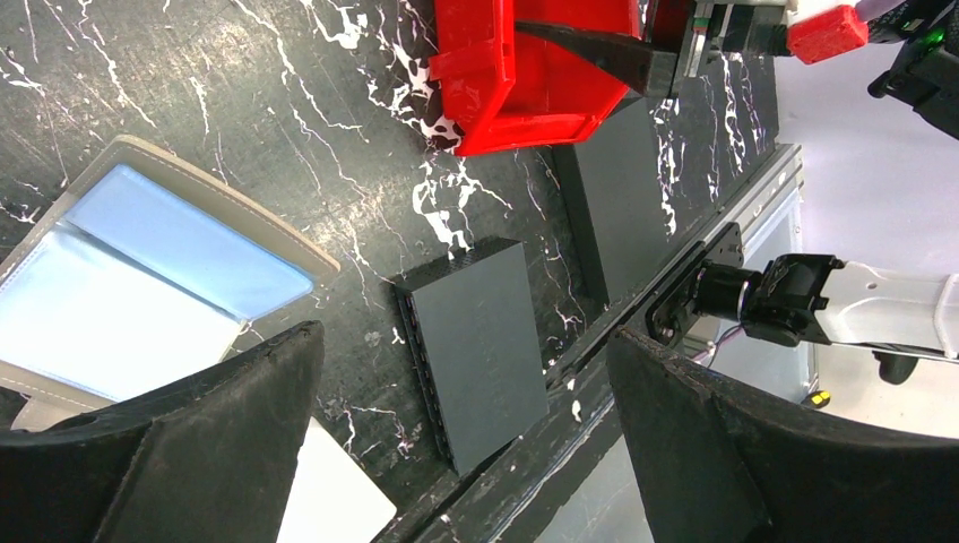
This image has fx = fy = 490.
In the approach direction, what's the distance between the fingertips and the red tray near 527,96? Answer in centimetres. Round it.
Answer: Approximately 26 centimetres.
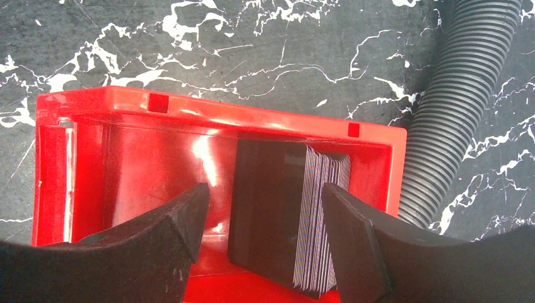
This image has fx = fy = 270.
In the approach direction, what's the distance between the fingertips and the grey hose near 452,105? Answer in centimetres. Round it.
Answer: Approximately 8 centimetres.
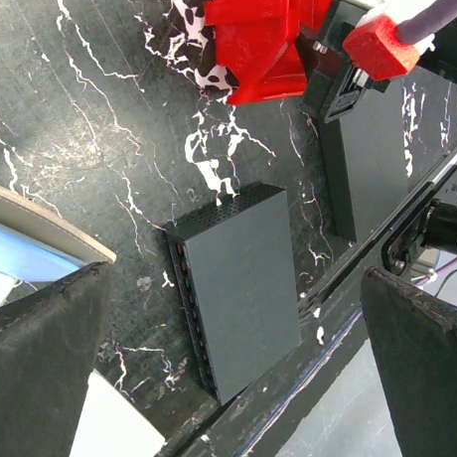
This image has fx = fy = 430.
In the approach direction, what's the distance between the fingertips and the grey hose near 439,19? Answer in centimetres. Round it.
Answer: Approximately 5 centimetres.
